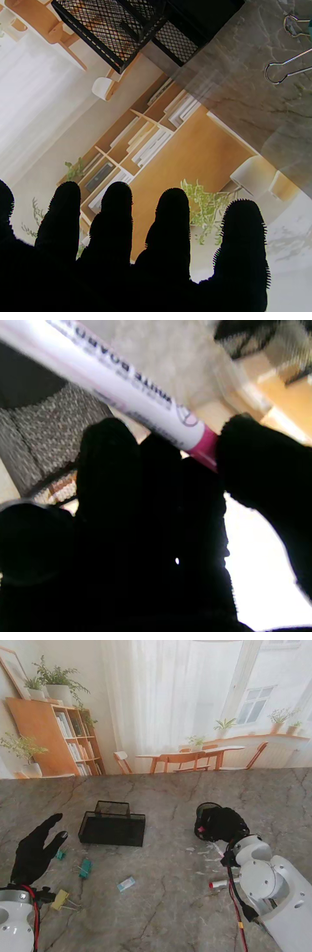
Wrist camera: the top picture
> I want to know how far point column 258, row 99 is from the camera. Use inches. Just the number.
13.8
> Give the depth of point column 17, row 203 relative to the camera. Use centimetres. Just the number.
45.1
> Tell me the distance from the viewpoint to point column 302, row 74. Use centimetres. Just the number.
24.8
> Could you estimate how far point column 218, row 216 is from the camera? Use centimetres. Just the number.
54.3
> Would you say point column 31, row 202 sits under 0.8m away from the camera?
yes
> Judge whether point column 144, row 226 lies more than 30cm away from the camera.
yes
